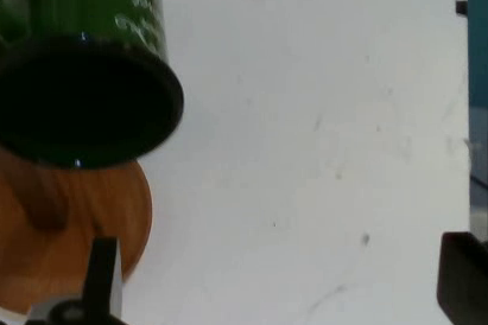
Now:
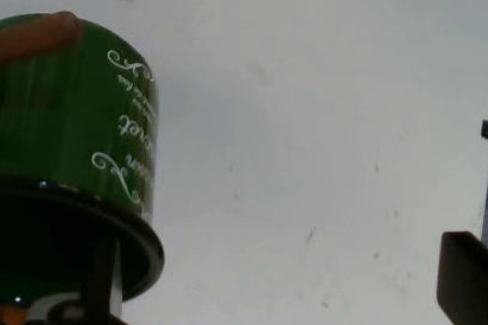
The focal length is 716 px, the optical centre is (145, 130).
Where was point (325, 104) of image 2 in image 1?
[314, 13]
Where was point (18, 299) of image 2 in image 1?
[78, 162]
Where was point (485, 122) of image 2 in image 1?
[457, 2]
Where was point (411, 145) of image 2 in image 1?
[395, 33]
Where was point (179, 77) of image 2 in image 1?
[182, 13]
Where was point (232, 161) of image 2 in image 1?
[240, 74]
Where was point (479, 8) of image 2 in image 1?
out of view
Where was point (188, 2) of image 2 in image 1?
out of view
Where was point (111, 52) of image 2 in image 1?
out of view
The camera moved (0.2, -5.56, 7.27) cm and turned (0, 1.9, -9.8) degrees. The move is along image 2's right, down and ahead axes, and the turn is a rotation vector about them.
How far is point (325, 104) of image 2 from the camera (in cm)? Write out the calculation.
Match in image 1: (314, 13)
Lens distortion: small
Corrected for the turn = (314, 13) rotated by (0, -1.9, 9.8) degrees = (306, 42)
Shift in y = 42 - 104 = -62 px
Pixels from centre = 42 - 130 = -88 px
Depth = (focal length * move down - pixels from centre * move ahead) / shift = (716 * (-5.56) - (-88) * 7.27) / (-62) = (-3980.96 - (-639.76)) / (-62) = -3341.2 / (-62) = 53.9 cm
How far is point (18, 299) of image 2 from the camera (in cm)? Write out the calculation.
Match in image 1: (78, 162)
Lens distortion: small
Corrected for the turn = (78, 162) rotated by (0, -1.9, 9.8) degrees = (50, 148)
Shift in y = 148 - 299 = -151 px
Pixels from centre = 148 - 130 = 18 px
Depth = (focal length * move down - pixels from centre * move ahead) / shift = (716 * (-5.56) - 18 * 7.27) / (-151) = (-3980.96 - 130.86) / (-151) = -4111.82 / (-151) = 27.2 cm
